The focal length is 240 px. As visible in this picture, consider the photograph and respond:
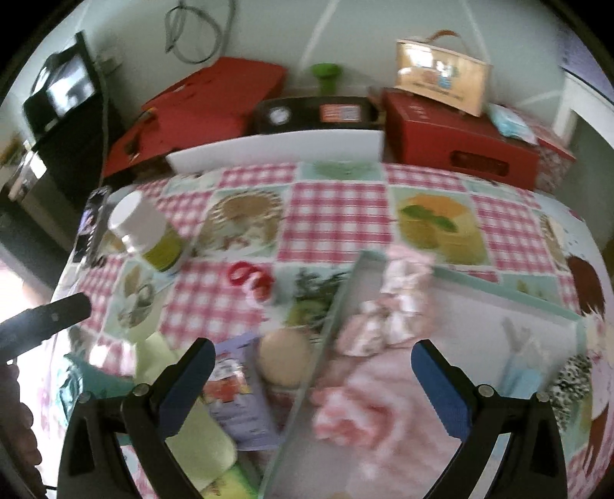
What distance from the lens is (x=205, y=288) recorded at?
0.234 m

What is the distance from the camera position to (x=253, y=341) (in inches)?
7.20

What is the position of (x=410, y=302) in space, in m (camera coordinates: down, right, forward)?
(0.023, 0.074, 0.163)

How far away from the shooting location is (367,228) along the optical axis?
0.247m

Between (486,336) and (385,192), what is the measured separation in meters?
0.202

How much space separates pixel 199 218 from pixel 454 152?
428mm

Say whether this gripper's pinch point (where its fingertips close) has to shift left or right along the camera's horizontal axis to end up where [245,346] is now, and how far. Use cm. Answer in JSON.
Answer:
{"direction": "left", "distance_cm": 5.4}

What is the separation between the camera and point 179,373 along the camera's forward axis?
7.3 cm

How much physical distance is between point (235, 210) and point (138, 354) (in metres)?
0.212

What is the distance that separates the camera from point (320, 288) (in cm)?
21.8

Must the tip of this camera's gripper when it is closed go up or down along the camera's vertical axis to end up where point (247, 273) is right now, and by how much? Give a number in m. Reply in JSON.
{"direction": "up", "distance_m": 0.034}

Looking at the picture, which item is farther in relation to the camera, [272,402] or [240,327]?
[240,327]

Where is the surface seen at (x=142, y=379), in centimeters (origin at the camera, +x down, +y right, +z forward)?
(10.4, -16.1, 16.7)

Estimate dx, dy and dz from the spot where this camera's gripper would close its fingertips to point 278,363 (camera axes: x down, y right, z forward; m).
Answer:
(0.035, -0.027, 0.043)

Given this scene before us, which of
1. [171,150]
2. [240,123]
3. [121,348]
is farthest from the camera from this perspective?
[171,150]

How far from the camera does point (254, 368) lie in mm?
166

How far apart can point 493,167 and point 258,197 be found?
430 mm

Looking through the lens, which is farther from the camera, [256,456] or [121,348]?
[121,348]

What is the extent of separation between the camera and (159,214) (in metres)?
0.209

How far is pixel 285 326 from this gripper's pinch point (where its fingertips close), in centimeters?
7.8

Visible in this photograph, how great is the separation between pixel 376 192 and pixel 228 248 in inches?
7.50

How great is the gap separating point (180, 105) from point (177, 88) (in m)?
0.097

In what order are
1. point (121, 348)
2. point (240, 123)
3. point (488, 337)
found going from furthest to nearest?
point (240, 123) → point (121, 348) → point (488, 337)

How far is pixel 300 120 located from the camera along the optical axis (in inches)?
12.16

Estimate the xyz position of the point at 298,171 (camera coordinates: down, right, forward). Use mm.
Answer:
(-137, -17, 307)

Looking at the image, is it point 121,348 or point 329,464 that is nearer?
point 329,464

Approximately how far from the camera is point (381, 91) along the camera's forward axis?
44.2 cm
